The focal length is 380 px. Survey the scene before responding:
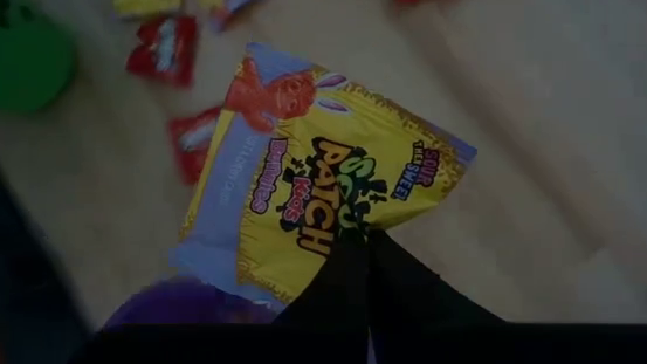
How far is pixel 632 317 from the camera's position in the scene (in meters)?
0.341

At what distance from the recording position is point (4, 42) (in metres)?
0.327

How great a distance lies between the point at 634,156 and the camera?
1.139ft

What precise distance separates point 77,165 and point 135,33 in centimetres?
15.9

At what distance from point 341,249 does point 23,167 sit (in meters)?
0.483

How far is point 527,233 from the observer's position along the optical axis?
35.7 centimetres

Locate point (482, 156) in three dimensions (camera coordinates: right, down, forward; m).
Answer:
(0.154, -0.025, 0.366)

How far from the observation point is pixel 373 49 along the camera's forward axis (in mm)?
384

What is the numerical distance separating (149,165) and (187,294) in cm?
20.1

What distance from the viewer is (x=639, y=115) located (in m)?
0.348

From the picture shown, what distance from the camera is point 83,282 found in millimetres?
414

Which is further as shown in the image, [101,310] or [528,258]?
[101,310]

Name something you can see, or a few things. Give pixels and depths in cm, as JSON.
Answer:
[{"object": "yellow candy packet", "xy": [322, 190], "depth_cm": 11.4}]

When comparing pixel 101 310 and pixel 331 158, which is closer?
pixel 331 158

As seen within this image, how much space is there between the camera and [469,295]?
36.1cm

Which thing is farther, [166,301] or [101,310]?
[101,310]

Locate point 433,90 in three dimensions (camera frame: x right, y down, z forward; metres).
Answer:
(0.109, -0.091, 0.375)

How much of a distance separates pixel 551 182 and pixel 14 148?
0.573 m
